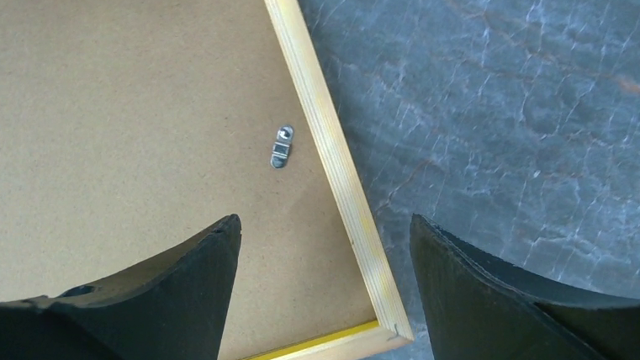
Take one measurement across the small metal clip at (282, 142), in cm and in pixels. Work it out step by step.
Real size ≈ 2.3 cm
Edges: (277, 167), (286, 125)
Size in the image = sqrt((286 - 277)^2 + (167 - 125)^2) = 43 px
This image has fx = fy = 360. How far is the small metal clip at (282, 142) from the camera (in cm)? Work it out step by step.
Depth = focal length * real size / size in the image = 360 * 2.3 / 43 = 19.3 cm
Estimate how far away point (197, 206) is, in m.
0.20
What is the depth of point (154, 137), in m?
0.20
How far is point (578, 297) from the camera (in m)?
0.07
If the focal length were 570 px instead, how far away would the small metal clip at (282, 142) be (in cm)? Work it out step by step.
Depth = focal length * real size / size in the image = 570 * 2.3 / 43 = 30.5 cm
